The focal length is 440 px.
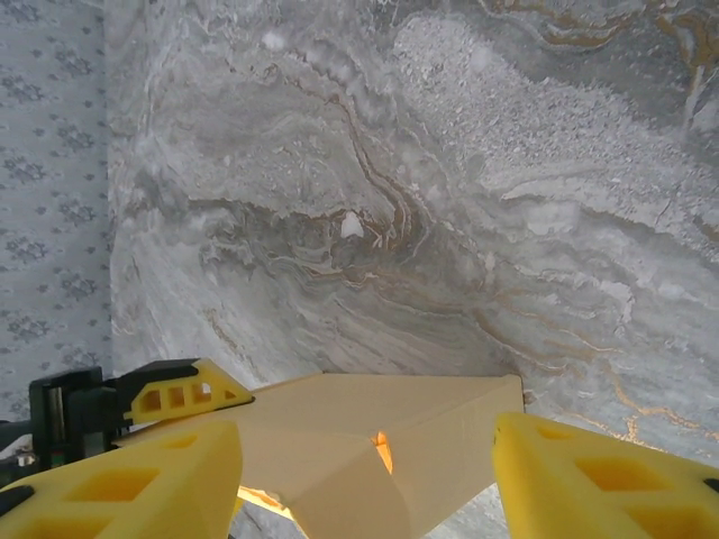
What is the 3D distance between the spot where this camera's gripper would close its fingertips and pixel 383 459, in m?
0.063

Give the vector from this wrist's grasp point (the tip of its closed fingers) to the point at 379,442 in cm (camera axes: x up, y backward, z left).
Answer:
(-2.4, -5.7, -0.5)

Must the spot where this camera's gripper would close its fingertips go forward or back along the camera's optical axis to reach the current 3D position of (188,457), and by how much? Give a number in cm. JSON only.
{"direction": "back", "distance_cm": 2.1}

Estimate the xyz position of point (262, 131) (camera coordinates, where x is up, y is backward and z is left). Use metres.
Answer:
(0.117, -0.370, 0.083)

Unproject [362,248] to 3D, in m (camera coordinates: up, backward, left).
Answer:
(0.014, -0.292, -0.001)

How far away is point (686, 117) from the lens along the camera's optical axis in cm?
16.8

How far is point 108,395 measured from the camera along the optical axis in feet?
0.693

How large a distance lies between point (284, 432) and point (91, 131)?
2.307 feet

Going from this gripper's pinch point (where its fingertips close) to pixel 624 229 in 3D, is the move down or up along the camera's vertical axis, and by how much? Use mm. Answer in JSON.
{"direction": "up", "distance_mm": 52}

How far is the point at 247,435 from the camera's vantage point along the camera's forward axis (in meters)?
0.183

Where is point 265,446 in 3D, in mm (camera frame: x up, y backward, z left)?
(-66, -164, 36)

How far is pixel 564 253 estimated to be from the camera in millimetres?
201

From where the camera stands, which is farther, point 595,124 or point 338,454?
point 595,124

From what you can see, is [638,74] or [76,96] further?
[76,96]

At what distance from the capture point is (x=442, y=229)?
0.247 m

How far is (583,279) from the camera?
0.642 feet

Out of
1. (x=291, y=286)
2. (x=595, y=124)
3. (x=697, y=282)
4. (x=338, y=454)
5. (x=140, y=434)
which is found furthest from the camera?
(x=291, y=286)

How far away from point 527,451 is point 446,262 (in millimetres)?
175

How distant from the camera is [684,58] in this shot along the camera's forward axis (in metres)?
0.168

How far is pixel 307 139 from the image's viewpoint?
0.328m

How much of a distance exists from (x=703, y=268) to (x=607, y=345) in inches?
1.86

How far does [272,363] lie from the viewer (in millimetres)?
368

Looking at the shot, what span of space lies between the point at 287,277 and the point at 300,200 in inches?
2.46

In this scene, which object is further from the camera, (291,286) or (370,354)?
(291,286)

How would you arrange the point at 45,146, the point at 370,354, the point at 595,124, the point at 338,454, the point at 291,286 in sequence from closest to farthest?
the point at 338,454
the point at 595,124
the point at 370,354
the point at 291,286
the point at 45,146

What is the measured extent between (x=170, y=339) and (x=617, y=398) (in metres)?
0.468

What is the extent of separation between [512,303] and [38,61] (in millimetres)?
765
